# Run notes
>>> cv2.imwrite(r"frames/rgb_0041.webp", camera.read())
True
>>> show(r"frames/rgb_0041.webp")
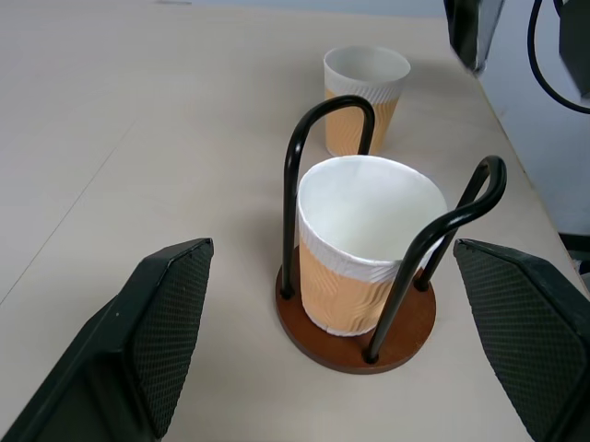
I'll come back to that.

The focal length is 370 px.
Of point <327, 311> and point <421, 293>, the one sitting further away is point <421, 293>.
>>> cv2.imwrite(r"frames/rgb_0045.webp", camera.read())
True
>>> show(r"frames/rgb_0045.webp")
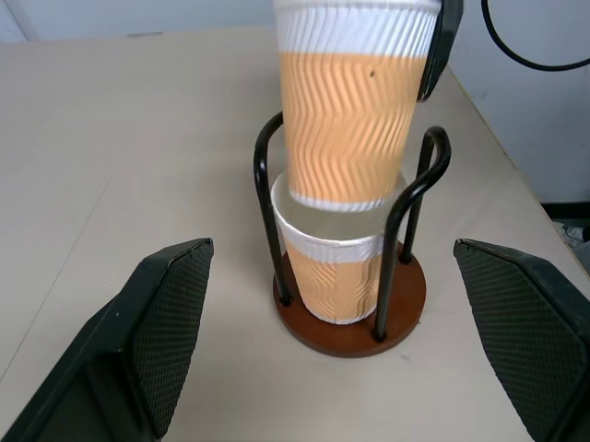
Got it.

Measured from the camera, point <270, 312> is 9.9 inches away.
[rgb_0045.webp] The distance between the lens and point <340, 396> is 8.4 inches.
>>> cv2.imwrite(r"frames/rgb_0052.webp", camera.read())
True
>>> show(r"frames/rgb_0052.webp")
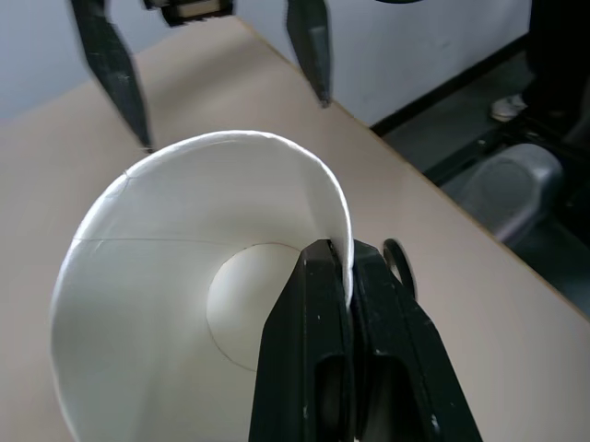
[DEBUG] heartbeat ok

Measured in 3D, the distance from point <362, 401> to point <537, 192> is 17.5 inches.
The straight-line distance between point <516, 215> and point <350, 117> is 9.5 inches.
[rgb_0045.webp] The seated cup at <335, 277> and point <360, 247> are 1.1 inches apart.
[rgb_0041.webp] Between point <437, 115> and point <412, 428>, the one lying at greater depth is point <437, 115>.
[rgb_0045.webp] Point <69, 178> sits 14.3 inches from the camera.
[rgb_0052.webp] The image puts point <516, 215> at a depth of 17.0 inches.
